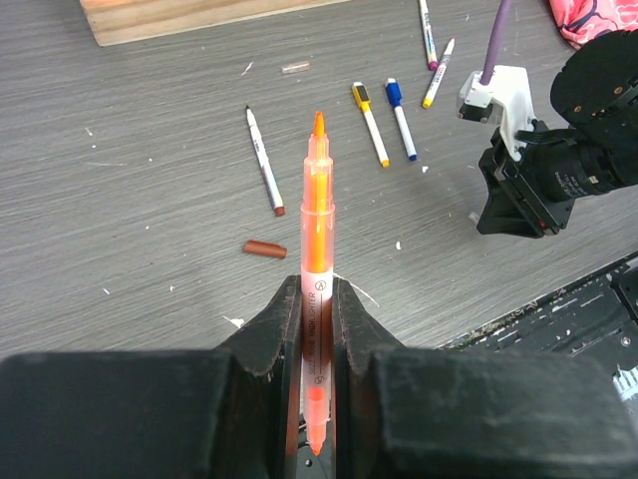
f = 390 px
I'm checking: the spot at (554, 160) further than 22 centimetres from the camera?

Yep.

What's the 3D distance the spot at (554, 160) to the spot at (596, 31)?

41.2 centimetres.

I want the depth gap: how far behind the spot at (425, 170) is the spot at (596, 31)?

10.1 centimetres.

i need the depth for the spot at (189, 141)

41.3 centimetres.

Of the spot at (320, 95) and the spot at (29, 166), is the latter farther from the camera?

Nope.

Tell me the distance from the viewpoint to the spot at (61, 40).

41.5 centimetres.

